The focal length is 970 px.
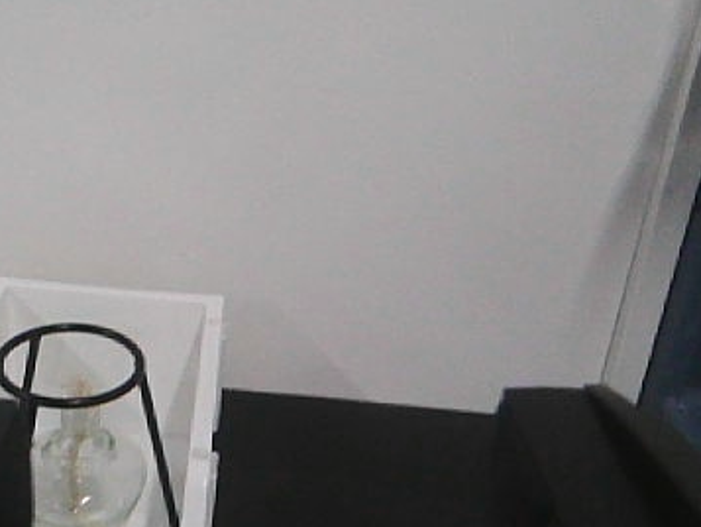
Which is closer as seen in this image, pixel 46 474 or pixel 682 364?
pixel 46 474

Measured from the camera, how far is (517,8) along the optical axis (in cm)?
64.9

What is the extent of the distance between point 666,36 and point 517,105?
0.10 meters

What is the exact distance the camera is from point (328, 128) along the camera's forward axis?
675 mm

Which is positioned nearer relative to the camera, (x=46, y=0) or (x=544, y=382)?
(x=46, y=0)

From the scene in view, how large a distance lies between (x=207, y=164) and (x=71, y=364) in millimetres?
176

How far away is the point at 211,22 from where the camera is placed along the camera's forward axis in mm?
638

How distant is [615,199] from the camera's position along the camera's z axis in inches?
27.97

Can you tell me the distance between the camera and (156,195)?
2.255 ft

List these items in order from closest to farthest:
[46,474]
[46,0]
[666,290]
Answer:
[46,474] < [46,0] < [666,290]

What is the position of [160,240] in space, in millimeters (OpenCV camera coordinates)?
(-140, -16, 703)

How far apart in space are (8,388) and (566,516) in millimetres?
451

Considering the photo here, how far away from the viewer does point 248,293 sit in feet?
2.38

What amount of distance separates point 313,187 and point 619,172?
0.21 metres

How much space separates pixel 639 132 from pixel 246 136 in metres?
0.27

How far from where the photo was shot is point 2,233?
69.3 centimetres

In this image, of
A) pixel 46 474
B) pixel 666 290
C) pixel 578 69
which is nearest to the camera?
pixel 46 474

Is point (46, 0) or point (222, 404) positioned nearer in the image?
point (46, 0)

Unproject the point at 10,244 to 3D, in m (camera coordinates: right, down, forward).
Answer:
(-0.250, -0.013, 0.698)

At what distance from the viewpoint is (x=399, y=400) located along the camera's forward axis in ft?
2.53

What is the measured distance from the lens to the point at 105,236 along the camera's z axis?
2.294 ft

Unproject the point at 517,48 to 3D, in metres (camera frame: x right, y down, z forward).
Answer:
(0.112, -0.145, 0.660)

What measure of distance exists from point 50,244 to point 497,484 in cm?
63.2
